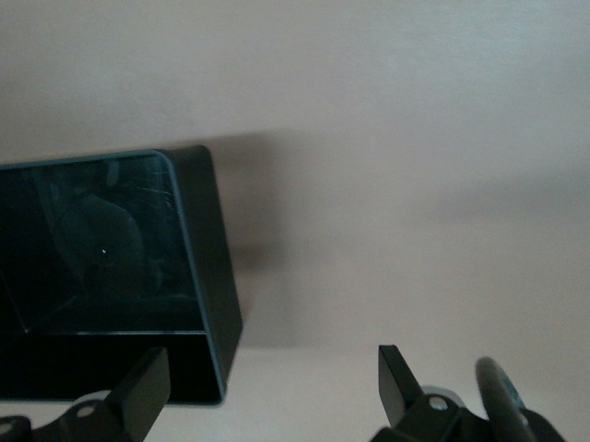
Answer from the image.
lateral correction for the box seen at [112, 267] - Left
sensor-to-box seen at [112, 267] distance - 0.393 meters
